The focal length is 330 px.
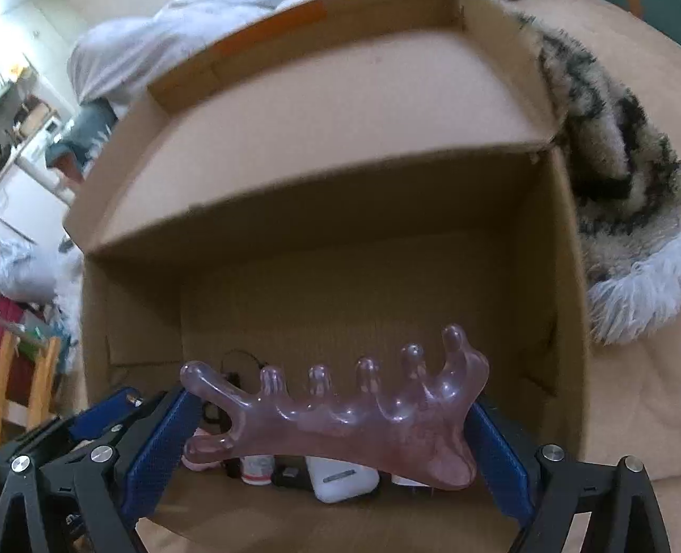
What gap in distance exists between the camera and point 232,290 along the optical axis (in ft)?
0.829

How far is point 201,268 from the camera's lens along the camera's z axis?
0.849 feet

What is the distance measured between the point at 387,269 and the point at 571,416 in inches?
5.75

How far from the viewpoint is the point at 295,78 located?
193 mm

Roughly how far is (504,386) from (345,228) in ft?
0.456

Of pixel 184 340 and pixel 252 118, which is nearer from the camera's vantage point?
pixel 252 118

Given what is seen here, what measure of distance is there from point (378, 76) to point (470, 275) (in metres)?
0.132

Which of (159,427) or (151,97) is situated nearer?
(159,427)

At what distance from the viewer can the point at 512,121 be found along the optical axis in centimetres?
10.6

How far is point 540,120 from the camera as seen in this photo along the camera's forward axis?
0.328ft

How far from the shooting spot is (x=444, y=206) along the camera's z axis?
15.7 centimetres

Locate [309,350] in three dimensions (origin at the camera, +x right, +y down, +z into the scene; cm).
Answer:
(-2.2, 5.2, 22.5)

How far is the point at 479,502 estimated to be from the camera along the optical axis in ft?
0.501

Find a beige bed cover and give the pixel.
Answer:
(660, 405)

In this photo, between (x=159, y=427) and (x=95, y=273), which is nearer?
(x=159, y=427)

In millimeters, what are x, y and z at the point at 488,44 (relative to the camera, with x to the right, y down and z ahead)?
(86, -136, 139)

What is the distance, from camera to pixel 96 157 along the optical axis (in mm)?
194

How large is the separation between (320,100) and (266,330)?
0.540ft
